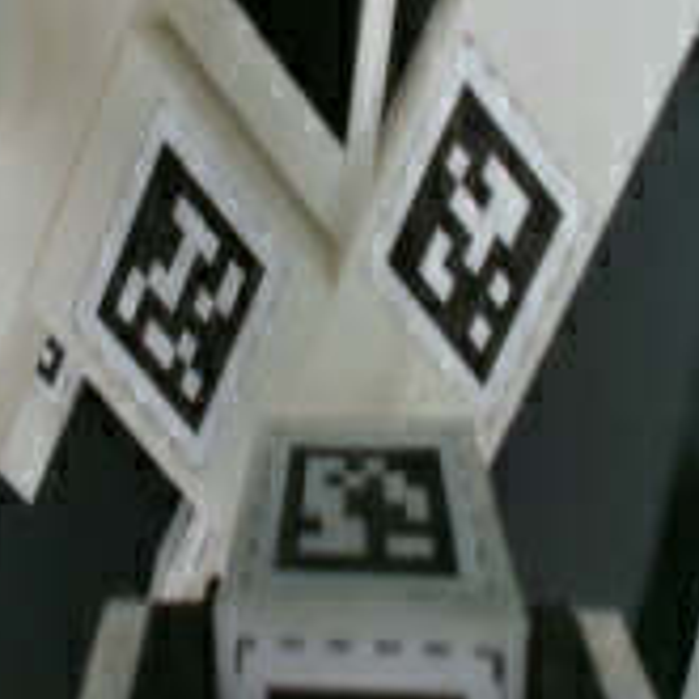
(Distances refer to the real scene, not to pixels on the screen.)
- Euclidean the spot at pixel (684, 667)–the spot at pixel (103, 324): 20.3 centimetres
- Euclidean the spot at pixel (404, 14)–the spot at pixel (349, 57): 1.8 centimetres
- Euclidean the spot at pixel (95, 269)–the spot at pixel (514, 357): 6.8 centimetres
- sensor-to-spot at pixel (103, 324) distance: 10.6 centimetres
